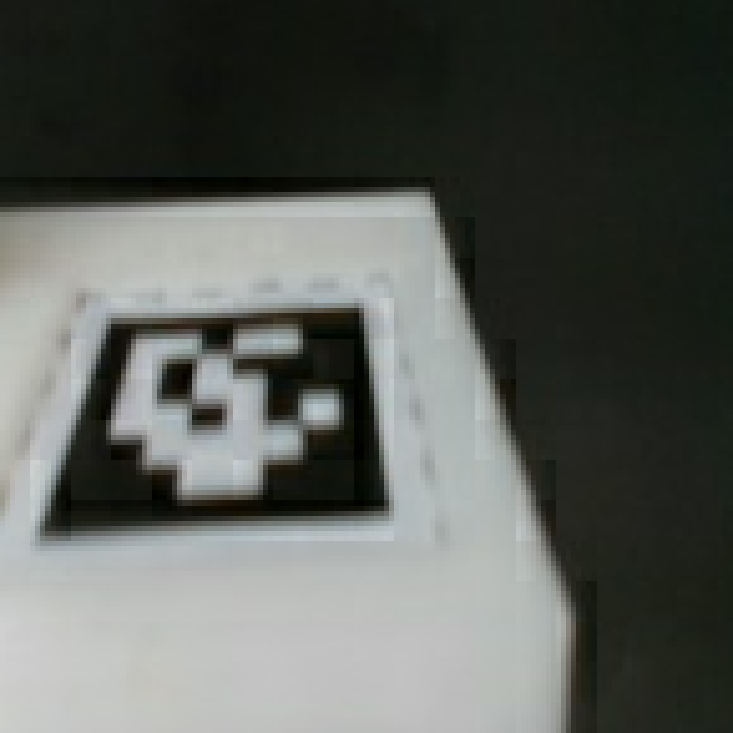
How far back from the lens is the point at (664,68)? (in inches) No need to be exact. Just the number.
5

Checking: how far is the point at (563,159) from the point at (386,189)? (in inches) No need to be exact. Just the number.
1

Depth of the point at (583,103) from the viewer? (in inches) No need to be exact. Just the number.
5

